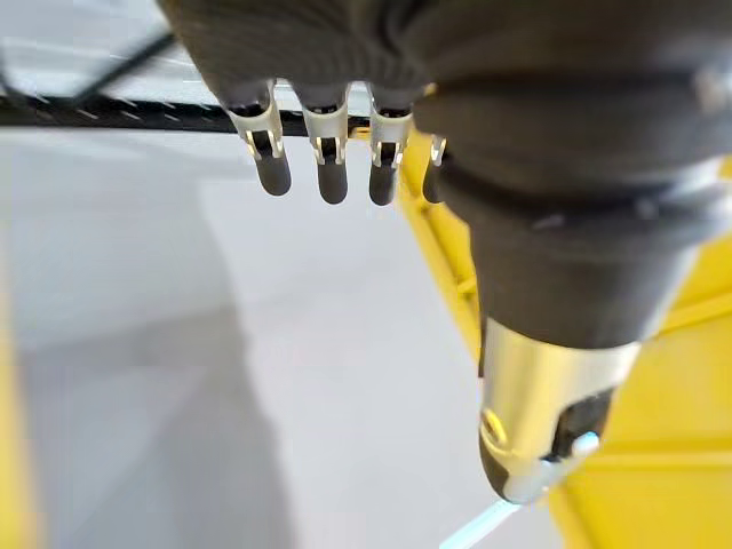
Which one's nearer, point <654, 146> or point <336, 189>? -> point <654, 146>
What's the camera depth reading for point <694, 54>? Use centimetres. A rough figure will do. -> 4cm
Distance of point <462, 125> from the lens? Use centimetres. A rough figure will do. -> 5cm
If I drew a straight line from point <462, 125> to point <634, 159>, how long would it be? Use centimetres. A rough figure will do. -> 2cm
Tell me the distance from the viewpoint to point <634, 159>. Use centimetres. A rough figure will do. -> 4cm
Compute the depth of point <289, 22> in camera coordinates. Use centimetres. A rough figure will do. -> 7cm
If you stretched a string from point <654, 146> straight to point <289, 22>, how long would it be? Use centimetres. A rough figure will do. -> 6cm
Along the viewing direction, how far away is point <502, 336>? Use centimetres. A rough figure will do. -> 6cm
